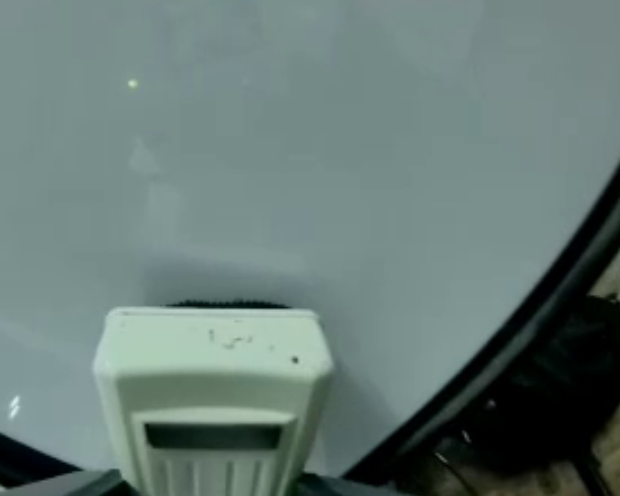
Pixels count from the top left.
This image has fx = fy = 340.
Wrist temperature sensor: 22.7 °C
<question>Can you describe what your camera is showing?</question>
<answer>A white eraser with a dark underside is held against a smooth, pale, glossy board with a curved black rim, with some dark clutter beyond the edge at the lower right.</answer>
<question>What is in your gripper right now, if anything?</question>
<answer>a white eraser</answer>
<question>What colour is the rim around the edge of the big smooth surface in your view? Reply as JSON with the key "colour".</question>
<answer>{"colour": "black"}</answer>
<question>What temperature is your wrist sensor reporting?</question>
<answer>My wrist sensor reads 22.7 °C.</answer>
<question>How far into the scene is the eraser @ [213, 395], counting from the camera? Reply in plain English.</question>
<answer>That's 6.3 cm.</answer>
